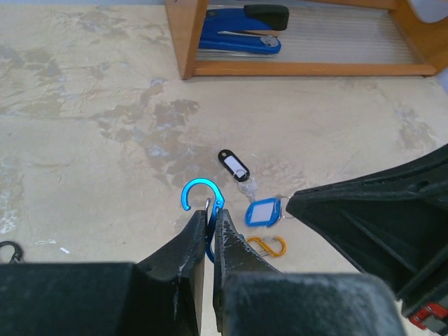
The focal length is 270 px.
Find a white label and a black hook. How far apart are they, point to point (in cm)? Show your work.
White label: pixel (233, 165), depth ≈ 33.9 cm
Black hook: pixel (19, 250), depth ≈ 24.7 cm
Offset across the image ≈ 21.4 cm
Depth offset = 33.9 - 24.7 = 9.2 cm
Total distance = sqrt(offset across the image^2 + depth offset^2) = sqrt(21.4^2 + 9.2^2) = 23.3 cm
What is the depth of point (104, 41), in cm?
36.0
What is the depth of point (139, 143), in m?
0.32
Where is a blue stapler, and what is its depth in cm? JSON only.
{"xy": [238, 38], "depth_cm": 39.6}
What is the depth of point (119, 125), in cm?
32.2
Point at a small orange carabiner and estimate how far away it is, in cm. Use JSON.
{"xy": [268, 245], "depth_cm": 31.7}
